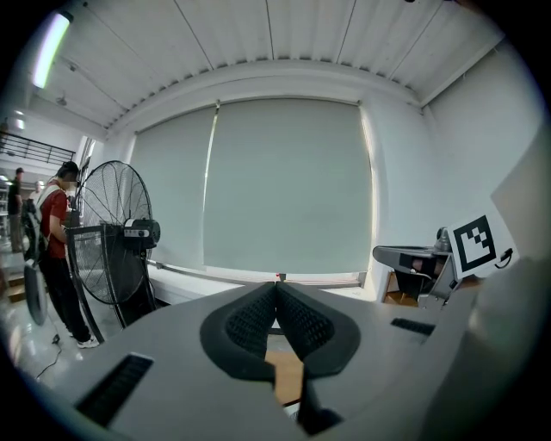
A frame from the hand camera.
### Depth reading at the surface at (384, 164), in feet? Just the number.
3.7

### How much distance lies between the pale blind @ (284, 184) and the surface at (317, 270), point to point, in feet? Just the number.
3.3

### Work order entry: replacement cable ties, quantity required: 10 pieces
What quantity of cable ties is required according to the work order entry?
10 pieces

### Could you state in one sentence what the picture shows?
The picture shows a fisheye view from a gripper-mounted camera of an indoor room with drawn pale blinds, a large fan and a person standing on the left.

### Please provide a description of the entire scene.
The photo is a wide-angle view of a bright indoor space with white walls, a ribbed white ceiling and pale blinds drawn over the window area. On the left, a person in a red top and dark trousers stands beside a large black fan, while a black-and-white square marker is visible on the right. The dark jaws of a gripper extend into the lower centre of the view.

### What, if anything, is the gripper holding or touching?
The gripper does not appear to be holding anything.

